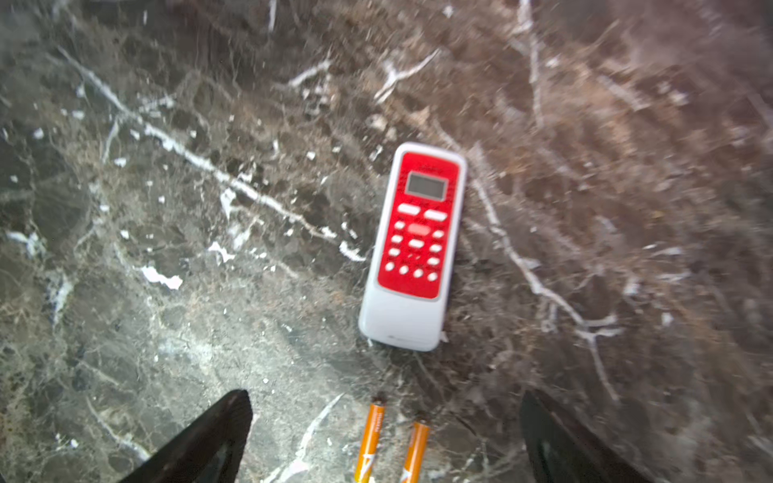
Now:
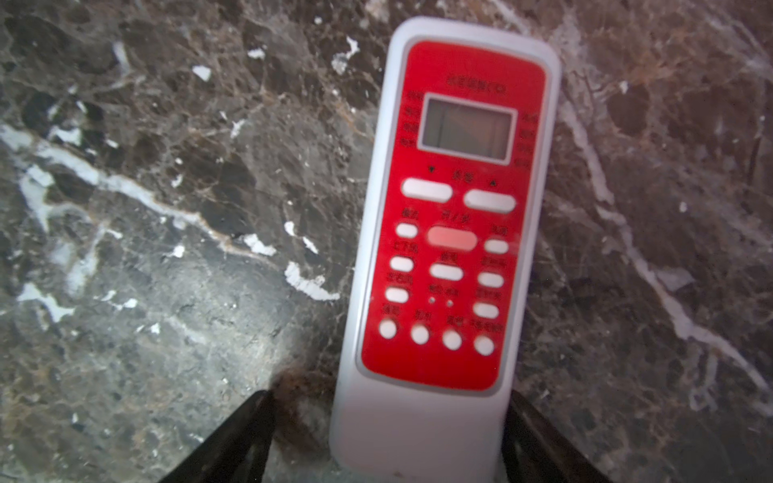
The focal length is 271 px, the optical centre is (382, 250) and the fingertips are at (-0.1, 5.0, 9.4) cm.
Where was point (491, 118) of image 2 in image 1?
[437, 182]
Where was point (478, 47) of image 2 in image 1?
[432, 155]
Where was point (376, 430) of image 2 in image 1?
[381, 315]
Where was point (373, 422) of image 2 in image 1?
[379, 311]
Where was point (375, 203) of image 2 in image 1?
[387, 213]
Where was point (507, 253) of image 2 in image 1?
[442, 237]
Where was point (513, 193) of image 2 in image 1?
[445, 212]
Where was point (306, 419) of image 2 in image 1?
[343, 320]
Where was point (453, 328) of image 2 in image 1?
[418, 268]
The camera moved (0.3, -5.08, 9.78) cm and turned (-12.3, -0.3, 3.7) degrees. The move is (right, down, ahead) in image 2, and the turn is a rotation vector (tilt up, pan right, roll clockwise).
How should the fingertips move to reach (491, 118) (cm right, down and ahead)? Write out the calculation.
In image 1: (437, 182)
Lens distortion: small
Without the rotation = (437, 182) rotated by (12.3, 0.3, -3.7) degrees = (436, 112)
Shift in x = 436 - 491 = -55 px
Pixels from centre = 436 - 382 = 54 px
Depth = (focal length × move right - pixels from centre × move ahead) / shift = (271 × 0.3 - 54 × 9.78) / (-55) = (81.3 - 528.12) / (-55) = -446.82 / (-55) = 8.1 cm
Right of the camera ≈ 3.3 cm
Down from the camera ≈ -3.7 cm
From the fingertips = (right, down, depth) - fingertips = (3.3, -3.7, 8.1) - (-0.1, 5.0, 9.4) = (3.4, -8.7, -1.3) cm
Would closing now pinch that exact spot? no
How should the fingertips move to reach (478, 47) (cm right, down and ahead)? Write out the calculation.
In image 1: (432, 155)
Lens distortion: small
Without the rotation = (432, 155) rotated by (12.3, 0.3, -3.7) degrees = (430, 79)
Shift in x = 430 - 478 = -48 px
Pixels from centre = 430 - 382 = 48 px
Depth = (focal length × move right - pixels from centre × move ahead) / shift = (271 × 0.3 - 48 × 9.78) / (-48) = (81.3 - 469.44) / (-48) = -388.14 / (-48) = 8.1 cm
Right of the camera ≈ 2.8 cm
Down from the camera ≈ -5.7 cm
From the fingertips = (right, down, depth) - fingertips = (2.8, -5.7, 8.1) - (-0.1, 5.0, 9.4) = (2.9, -10.7, -1.3) cm
Would closing now pinch that exact spot? no
